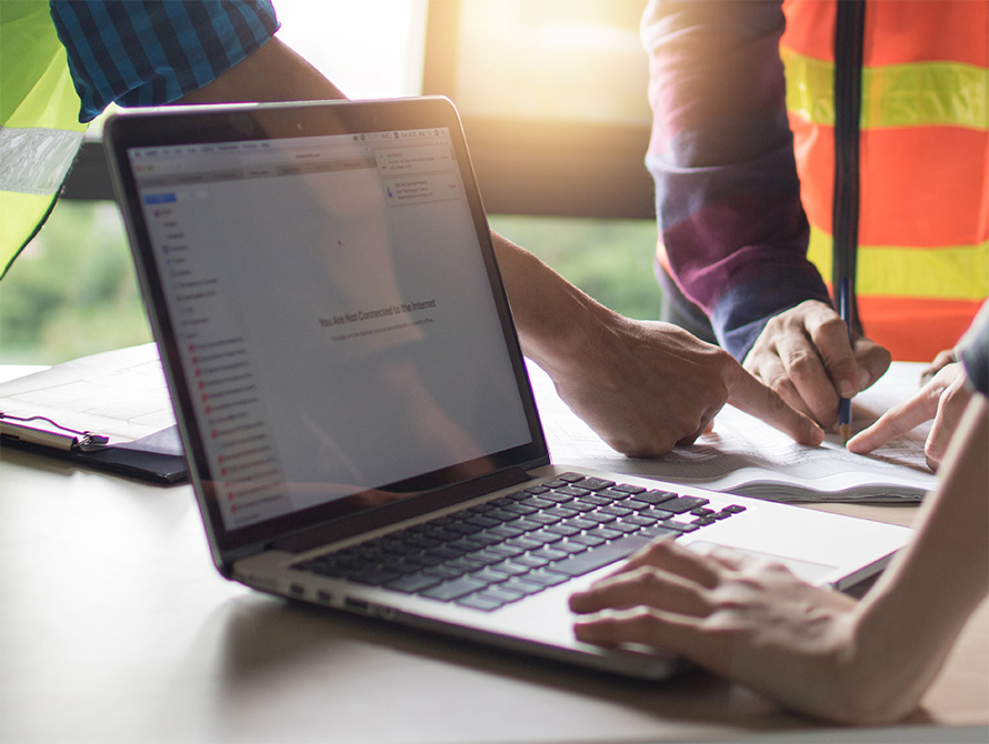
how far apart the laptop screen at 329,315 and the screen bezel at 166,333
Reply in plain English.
90 millimeters or so.
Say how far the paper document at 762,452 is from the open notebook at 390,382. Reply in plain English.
About 297 millimeters, straight-line.
